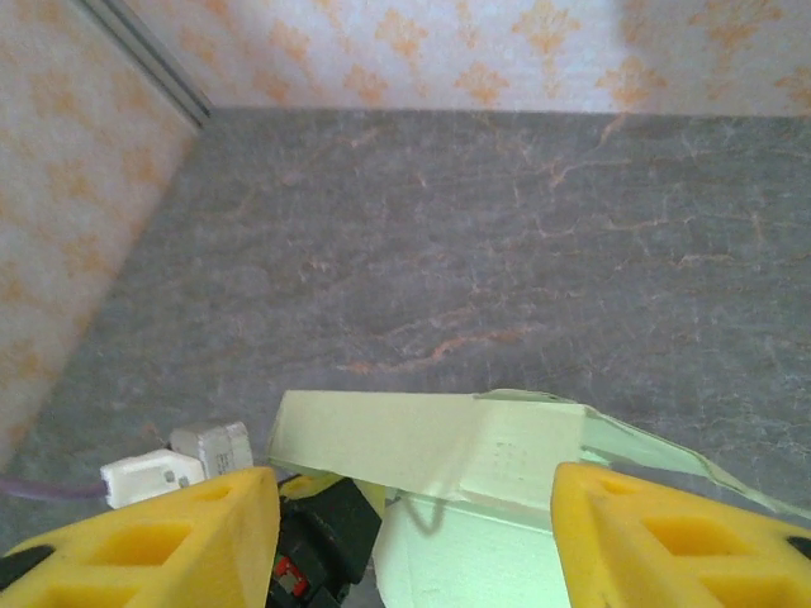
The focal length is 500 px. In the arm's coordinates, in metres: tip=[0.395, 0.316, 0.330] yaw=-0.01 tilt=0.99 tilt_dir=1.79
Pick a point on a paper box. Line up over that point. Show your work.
Paper box: pixel (432, 443)
Spot straight below the gripper: (491, 518)
Error right in the picture: about -0.022 m
Error up in the picture: about 0.027 m
Picture right, in the arm's axes = (cos(yaw), sin(yaw)) = (cos(-0.01), sin(-0.01)) = (1.000, -0.010)
Picture up, in the arm's axes = (-sin(yaw), cos(yaw)) = (0.010, 1.000)
Move = error right * picture right + error up * picture up = -0.022 * (1.000, -0.010) + 0.027 * (0.010, 1.000) = (-0.022, 0.027) m
New position = tip + move = (0.395, 0.316) + (-0.022, 0.027) = (0.373, 0.343) m
Length of the move = sqrt((-0.022)^2 + 0.027^2) = 0.035 m
Lined up already (within 0.02 m)? 0.035 >= 0.02, so no
